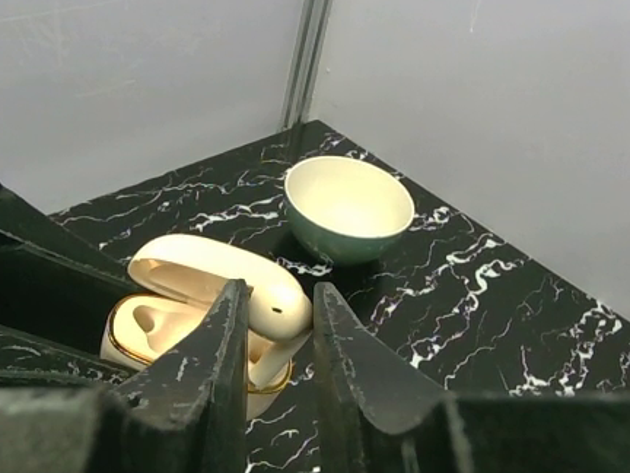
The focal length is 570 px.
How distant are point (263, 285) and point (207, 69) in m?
0.658

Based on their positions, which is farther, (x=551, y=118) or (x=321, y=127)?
(x=321, y=127)

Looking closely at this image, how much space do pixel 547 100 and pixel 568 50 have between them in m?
0.060

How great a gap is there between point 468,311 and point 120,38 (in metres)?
0.505

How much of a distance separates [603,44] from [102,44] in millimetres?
544

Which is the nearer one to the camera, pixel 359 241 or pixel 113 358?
pixel 113 358

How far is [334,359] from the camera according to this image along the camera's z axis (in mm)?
93

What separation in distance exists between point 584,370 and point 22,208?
62.7cm

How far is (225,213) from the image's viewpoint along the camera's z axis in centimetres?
71.0

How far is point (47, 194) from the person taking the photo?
676mm

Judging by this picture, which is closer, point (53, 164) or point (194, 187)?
point (53, 164)

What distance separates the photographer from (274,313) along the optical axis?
0.144 m

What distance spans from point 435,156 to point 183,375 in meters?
0.770

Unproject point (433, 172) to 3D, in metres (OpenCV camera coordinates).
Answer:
(0.171, -0.092, 0.831)

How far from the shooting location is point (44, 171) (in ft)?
2.141

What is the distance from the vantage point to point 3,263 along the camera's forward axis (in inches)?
6.26

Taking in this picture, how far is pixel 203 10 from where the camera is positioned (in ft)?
2.259

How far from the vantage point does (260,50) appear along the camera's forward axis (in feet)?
2.635

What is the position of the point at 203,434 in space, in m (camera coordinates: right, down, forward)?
(-0.013, 0.022, 0.064)

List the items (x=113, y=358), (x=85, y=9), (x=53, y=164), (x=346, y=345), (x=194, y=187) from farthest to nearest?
(x=194, y=187), (x=53, y=164), (x=85, y=9), (x=113, y=358), (x=346, y=345)

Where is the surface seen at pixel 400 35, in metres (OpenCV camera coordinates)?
(0.116, -0.273, 0.776)

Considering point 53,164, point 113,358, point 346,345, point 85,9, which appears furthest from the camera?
point 53,164

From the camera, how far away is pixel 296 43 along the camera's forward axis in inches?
33.39
